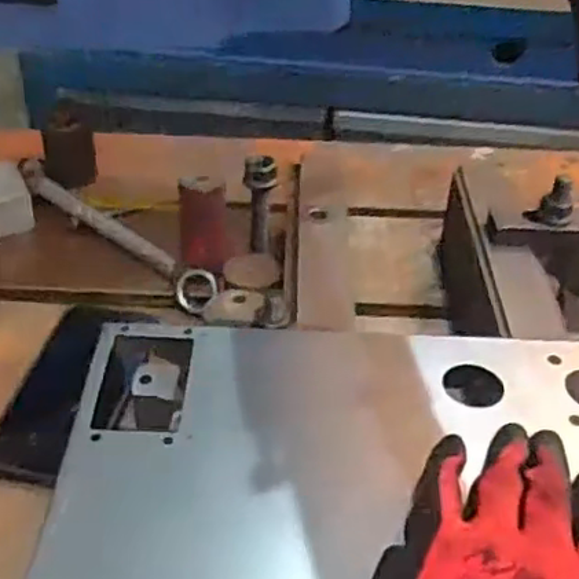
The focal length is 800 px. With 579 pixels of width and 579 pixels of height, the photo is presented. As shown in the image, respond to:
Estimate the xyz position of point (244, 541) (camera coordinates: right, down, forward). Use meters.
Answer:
(-0.020, 0.109, 0.350)

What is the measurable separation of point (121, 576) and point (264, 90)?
1.07m

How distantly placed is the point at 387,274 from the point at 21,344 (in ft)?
1.04

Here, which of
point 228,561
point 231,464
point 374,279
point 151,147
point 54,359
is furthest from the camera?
point 151,147

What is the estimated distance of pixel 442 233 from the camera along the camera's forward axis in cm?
74.6

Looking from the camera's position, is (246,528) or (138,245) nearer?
(246,528)

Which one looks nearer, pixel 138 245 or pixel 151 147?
pixel 138 245

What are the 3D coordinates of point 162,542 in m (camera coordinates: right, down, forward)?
(-0.055, 0.109, 0.346)

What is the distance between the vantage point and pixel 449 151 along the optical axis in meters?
0.88

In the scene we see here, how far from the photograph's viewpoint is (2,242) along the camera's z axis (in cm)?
74.9

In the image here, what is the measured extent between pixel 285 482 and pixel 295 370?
7.1 centimetres

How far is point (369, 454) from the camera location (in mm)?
390

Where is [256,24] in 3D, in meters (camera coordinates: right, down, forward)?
(-0.031, -0.249, 0.742)

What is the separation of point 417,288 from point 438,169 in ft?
0.71

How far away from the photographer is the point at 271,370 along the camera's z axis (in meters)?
0.43

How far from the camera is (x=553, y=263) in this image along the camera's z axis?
2.124 feet

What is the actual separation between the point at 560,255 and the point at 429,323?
0.12 metres

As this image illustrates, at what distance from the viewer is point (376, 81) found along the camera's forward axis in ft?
4.18

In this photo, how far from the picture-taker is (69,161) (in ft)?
2.54

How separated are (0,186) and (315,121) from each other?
0.67m

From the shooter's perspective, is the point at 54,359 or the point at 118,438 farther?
the point at 54,359

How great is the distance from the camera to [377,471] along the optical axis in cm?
38.2

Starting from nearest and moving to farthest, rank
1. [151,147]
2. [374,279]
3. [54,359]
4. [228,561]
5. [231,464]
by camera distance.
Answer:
[228,561]
[231,464]
[54,359]
[374,279]
[151,147]
